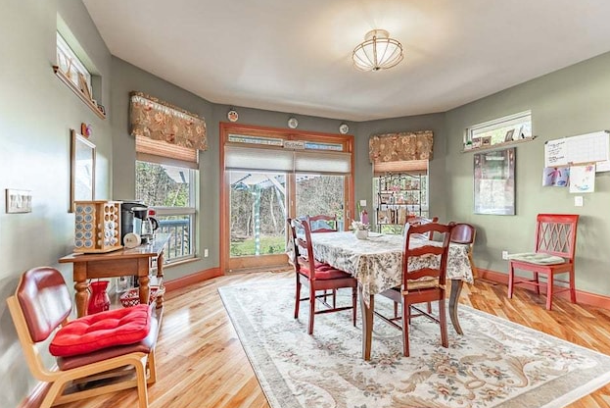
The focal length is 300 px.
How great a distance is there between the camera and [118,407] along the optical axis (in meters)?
1.69

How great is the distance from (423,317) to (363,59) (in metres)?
2.62

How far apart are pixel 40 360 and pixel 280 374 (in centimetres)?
127

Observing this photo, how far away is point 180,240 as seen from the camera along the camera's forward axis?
4.25 m

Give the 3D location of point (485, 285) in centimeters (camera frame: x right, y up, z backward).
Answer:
(243, -110, -407)

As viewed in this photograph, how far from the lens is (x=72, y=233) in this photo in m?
2.32

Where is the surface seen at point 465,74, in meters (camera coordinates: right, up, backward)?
(1.93, 1.56, -3.64)

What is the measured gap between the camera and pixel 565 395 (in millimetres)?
1721

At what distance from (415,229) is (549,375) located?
1.23 metres

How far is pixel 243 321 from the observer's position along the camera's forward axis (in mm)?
2896

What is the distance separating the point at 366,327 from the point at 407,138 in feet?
12.6

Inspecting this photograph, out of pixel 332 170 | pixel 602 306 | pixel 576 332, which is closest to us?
pixel 576 332

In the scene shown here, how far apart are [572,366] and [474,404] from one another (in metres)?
0.94

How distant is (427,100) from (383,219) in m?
2.06

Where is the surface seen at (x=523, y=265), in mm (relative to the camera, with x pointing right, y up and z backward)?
(2416, -677, -3335)

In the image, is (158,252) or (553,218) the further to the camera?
(553,218)

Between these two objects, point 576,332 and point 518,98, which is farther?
point 518,98

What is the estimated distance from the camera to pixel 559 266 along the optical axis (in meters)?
3.16

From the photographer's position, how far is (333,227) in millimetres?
4871

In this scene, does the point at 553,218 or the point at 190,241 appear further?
the point at 190,241

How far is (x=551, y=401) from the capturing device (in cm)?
167

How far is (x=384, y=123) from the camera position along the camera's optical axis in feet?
17.9

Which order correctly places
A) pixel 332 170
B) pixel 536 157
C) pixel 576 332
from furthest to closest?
pixel 332 170, pixel 536 157, pixel 576 332
